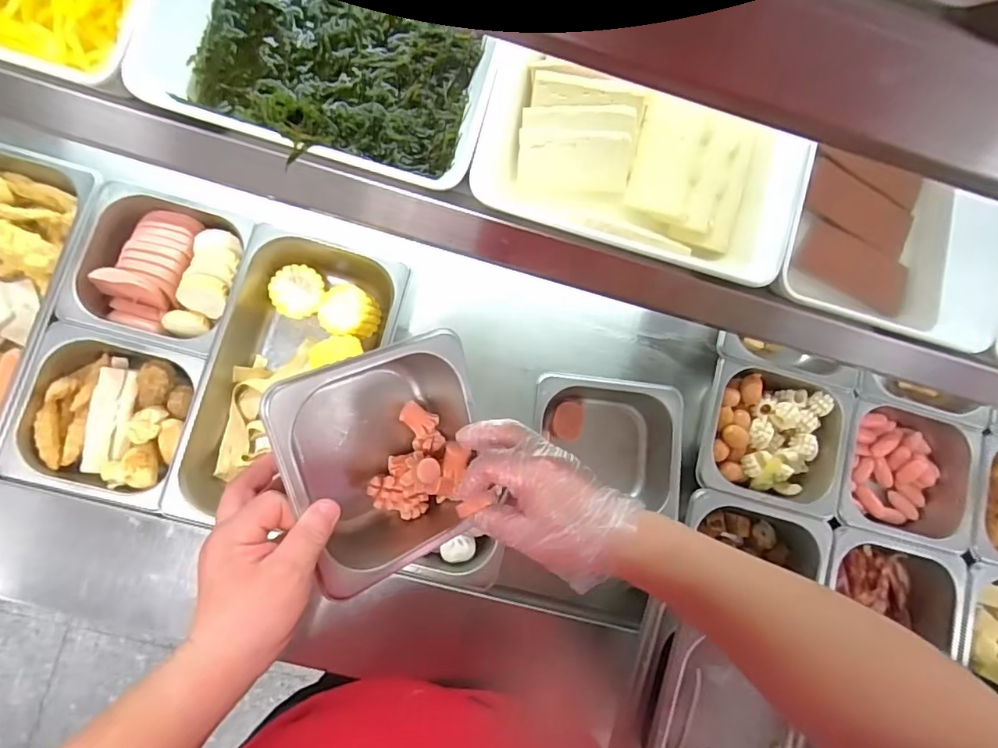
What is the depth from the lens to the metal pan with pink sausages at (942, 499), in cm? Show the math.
Edge pixels: (845, 462), (974, 494)
Physical size parallel to the image plane ≈ 16.7 cm
Apparent size = sqrt((974 - 845)^2 + (494 - 462)^2) = 133 px
Focal length ≈ 550 px
Distance = focal length * physical size / apparent size = 550 * 16.7 / 133 = 69.1 cm
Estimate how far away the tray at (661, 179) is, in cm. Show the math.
Edge pixels: (482, 118), (793, 222)
Physical size parallel to the image plane ≈ 21.9 cm
Apparent size = sqrt((793 - 482)^2 + (222 - 118)^2) = 328 px
Distance = focal length * physical size / apparent size = 550 * 21.9 / 328 = 36.7 cm
